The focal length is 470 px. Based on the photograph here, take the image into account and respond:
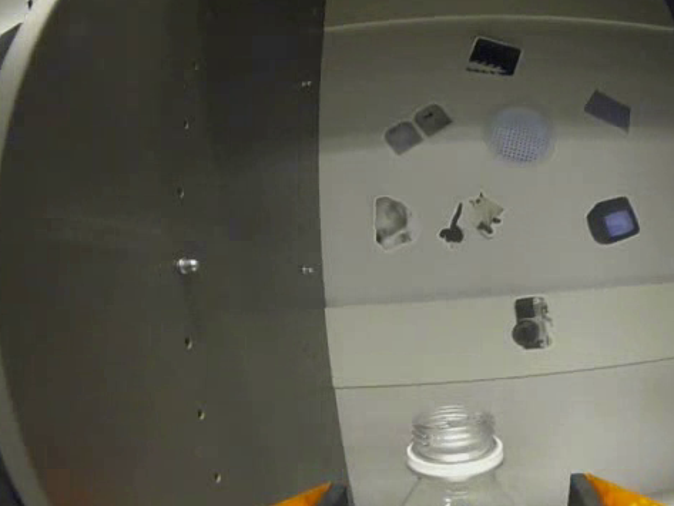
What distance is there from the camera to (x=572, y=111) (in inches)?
14.25

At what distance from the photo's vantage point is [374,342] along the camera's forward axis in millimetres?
374

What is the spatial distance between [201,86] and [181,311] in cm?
12.4

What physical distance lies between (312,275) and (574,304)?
0.22 m

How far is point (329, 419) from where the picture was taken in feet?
1.17

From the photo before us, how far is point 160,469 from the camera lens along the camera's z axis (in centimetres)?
15.0

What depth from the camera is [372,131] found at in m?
0.40

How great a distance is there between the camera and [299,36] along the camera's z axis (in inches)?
14.01

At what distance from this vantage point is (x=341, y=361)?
37.9 cm

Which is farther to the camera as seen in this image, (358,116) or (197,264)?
(358,116)

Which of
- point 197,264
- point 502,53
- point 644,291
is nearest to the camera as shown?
point 197,264

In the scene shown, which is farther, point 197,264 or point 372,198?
point 372,198

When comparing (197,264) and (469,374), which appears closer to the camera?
(197,264)

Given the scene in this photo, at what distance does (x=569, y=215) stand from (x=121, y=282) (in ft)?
1.13

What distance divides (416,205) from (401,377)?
0.17m

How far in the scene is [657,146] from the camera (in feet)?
1.11

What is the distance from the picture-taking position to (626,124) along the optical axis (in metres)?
0.35

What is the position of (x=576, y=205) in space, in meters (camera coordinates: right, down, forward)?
(0.204, -0.049, 0.352)

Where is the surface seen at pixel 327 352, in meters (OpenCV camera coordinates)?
(-0.010, 0.094, 0.375)

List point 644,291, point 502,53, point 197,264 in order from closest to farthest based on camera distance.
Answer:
point 197,264, point 644,291, point 502,53

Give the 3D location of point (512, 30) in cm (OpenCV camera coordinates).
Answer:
(15.8, -25.7, 38.2)

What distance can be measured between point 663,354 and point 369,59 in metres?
0.42

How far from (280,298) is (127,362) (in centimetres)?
15.7
